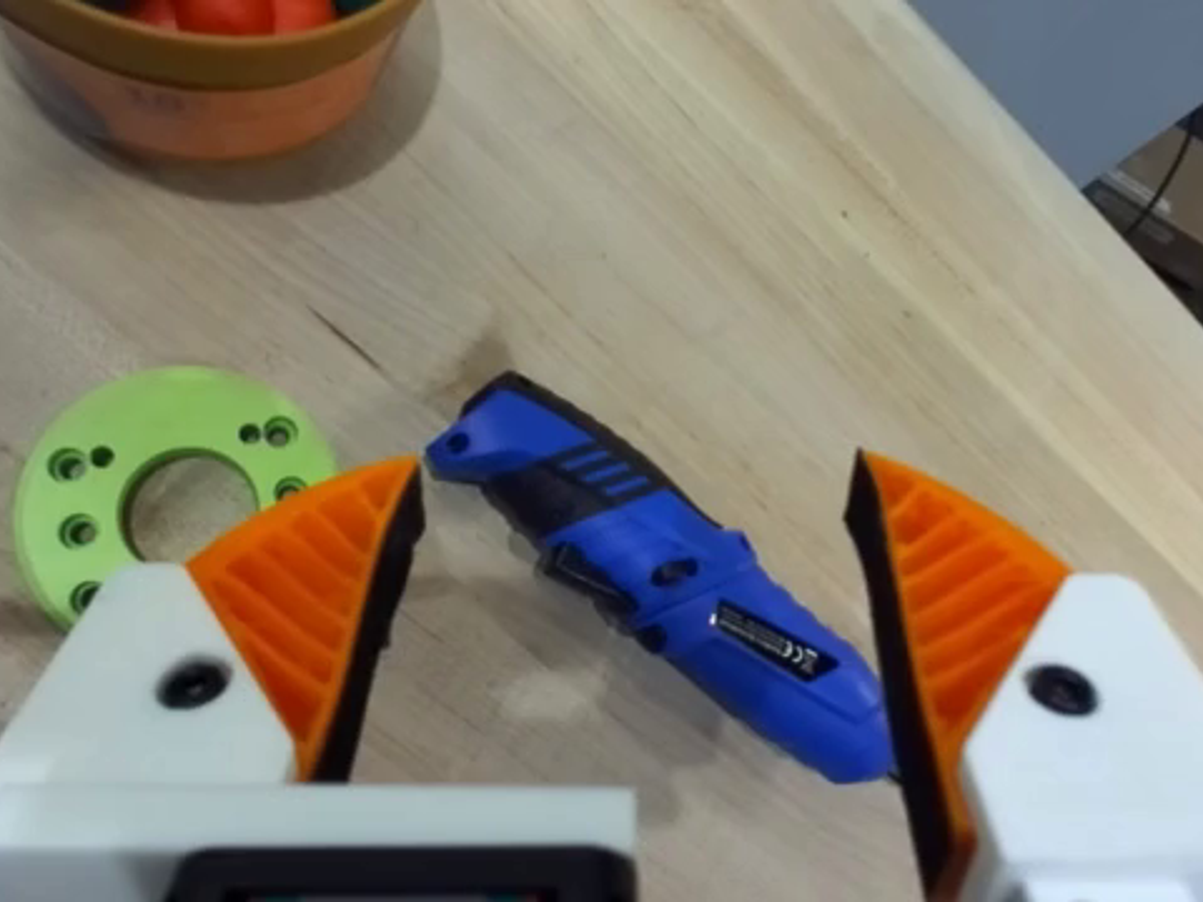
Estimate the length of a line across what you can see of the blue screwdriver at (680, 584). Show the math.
Actual size ≈ 4.7 cm
Endpoints: (636, 640), (725, 528)
Size in the image = √((725 − 636)² + (640 − 528)²) = 143 px
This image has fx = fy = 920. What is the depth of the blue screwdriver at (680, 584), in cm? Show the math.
Depth = focal length × actual size / size in the image = 920 × 4.7 / 143 = 30.2 cm
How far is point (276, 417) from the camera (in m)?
0.289
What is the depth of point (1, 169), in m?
0.284
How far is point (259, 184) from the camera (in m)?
0.314
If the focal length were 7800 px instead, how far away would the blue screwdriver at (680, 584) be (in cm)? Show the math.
Depth = focal length × actual size / size in the image = 7800 × 4.7 / 143 = 256.4 cm
